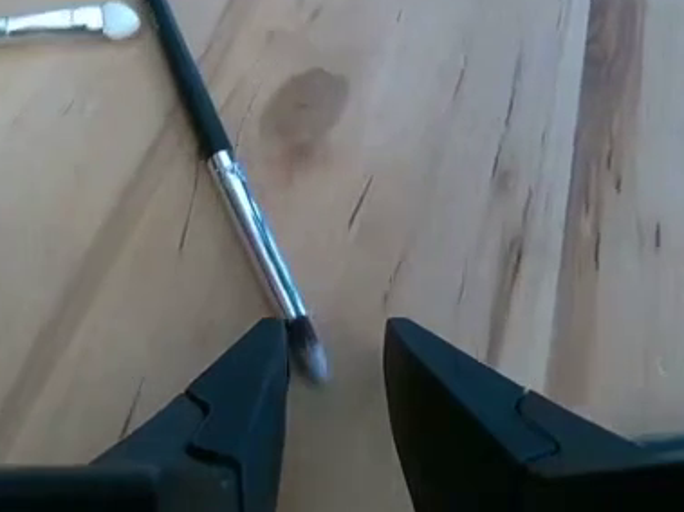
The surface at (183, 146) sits 12 centimetres from the camera.
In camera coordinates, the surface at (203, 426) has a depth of 6 centimetres.
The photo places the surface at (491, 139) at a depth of 14 centimetres.
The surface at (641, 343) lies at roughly 12 centimetres from the camera.
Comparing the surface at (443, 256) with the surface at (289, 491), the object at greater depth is the surface at (443, 256).
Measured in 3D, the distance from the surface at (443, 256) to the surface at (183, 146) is 6 centimetres.
